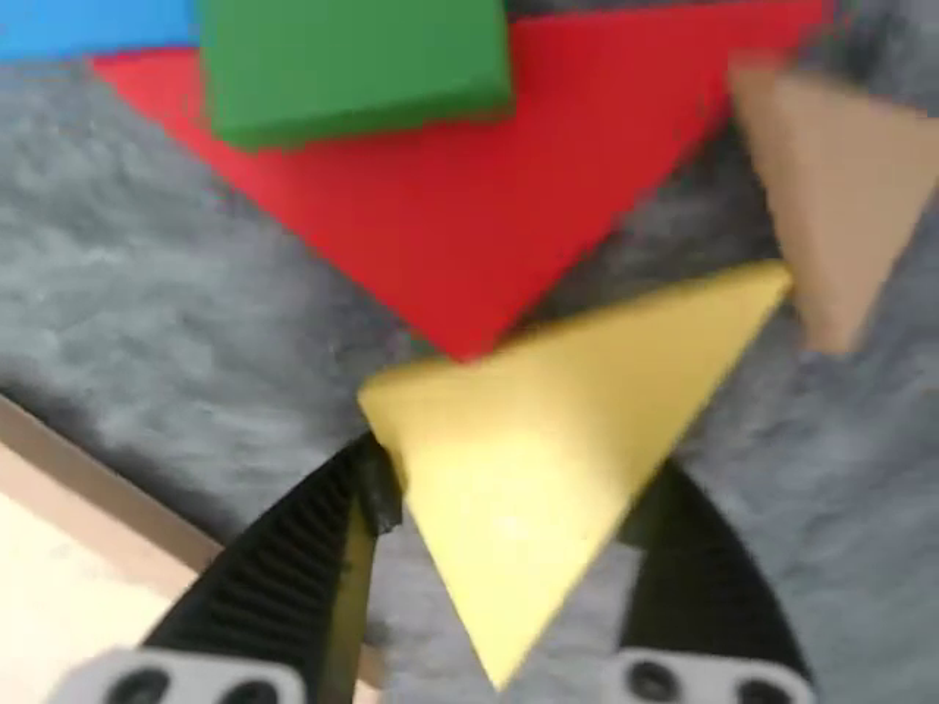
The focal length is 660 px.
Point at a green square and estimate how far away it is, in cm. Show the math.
Location: (298, 72)
Edges: (206, 74), (509, 74)
Size in the image = 509 - 206 = 303 px
Real size: about 3.5 cm
Distance from the camera = focal length * real size / size in the image = 660 * 3.5 / 303 = 7.6 cm
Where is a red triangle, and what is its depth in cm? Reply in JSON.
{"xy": [455, 220], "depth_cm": 9.6}
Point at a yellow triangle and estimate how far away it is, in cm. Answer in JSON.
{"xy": [525, 448], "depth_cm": 10.6}
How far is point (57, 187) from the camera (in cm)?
9.9
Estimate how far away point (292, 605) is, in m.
0.085
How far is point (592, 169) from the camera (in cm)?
9.2
